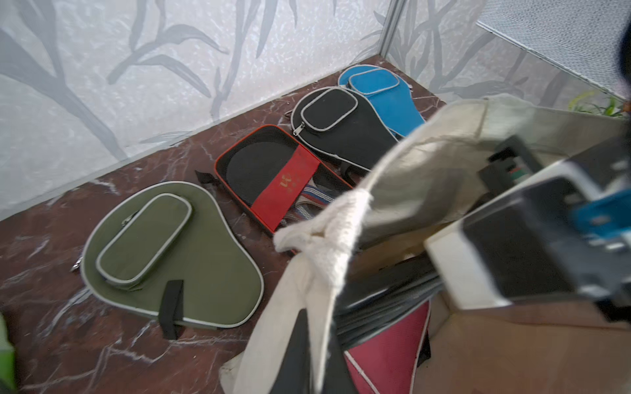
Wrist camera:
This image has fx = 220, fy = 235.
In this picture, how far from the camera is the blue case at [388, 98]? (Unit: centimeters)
57.3
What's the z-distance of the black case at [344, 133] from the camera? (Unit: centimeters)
49.2
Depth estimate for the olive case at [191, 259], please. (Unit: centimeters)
34.8
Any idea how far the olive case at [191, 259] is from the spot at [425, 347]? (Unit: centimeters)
37.1
